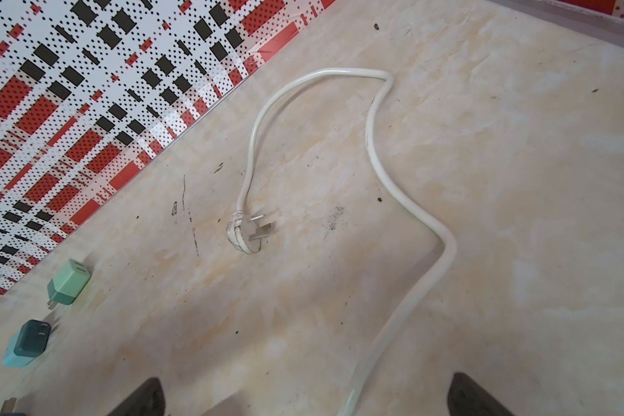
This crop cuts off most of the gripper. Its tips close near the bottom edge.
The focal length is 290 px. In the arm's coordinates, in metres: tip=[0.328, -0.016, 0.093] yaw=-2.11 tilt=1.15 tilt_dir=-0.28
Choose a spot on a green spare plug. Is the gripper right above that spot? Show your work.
Green spare plug: pixel (68, 284)
Spot straight below the gripper: (377, 414)
Offset right in the picture ≈ -0.388 m
Offset up in the picture ≈ 0.152 m
Picture right, in the arm's axes = (cos(yaw), sin(yaw)) = (cos(-2.11), sin(-2.11)) = (-0.513, -0.858)
Picture up, in the arm's axes = (-sin(yaw), cos(yaw)) = (0.858, -0.513)
Move = offset right × picture right + offset up × picture up = -0.388 × (-0.513, -0.858) + 0.152 × (0.858, -0.513) = (0.329, 0.255) m
Goal = tip + move = (0.328, -0.016) + (0.329, 0.255) = (0.657, 0.239) m
Length of the move = √(0.329² + 0.255²) = 0.416 m
Lined up (within 0.02 m)? 0.416 ≥ 0.02, so no
